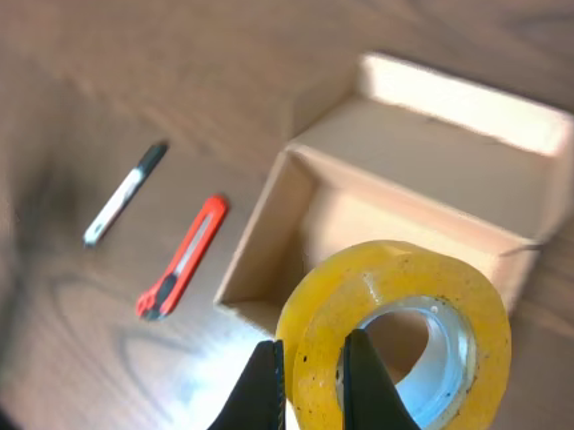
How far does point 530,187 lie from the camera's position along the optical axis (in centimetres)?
32.6

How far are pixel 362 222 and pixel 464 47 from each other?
196 millimetres

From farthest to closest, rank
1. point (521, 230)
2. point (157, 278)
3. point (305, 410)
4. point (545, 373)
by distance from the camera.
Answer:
point (157, 278), point (545, 373), point (521, 230), point (305, 410)

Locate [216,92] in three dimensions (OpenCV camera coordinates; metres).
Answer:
(-0.078, -0.137, 0.485)

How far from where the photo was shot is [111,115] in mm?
525

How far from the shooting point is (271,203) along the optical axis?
13.86 inches

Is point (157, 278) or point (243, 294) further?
point (157, 278)

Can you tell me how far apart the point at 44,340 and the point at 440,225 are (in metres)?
0.45

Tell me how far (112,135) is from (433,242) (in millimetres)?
384

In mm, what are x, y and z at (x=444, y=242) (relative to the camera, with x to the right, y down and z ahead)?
(143, 25, 386)

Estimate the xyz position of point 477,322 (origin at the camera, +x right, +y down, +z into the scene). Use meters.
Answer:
(0.044, 0.025, 0.099)

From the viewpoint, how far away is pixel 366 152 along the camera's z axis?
0.34 meters

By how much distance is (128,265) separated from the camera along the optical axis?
1.596ft

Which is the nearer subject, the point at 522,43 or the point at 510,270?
the point at 510,270

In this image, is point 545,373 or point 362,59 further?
point 362,59

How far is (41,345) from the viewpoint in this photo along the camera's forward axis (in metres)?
0.51

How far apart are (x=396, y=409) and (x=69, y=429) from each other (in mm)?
530

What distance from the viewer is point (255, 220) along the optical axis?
34.3cm

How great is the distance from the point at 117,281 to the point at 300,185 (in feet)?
0.80

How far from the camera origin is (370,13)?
1.448 feet

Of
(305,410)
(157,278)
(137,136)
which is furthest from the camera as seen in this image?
(137,136)

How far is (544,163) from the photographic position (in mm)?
364

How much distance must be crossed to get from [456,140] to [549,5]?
161 millimetres
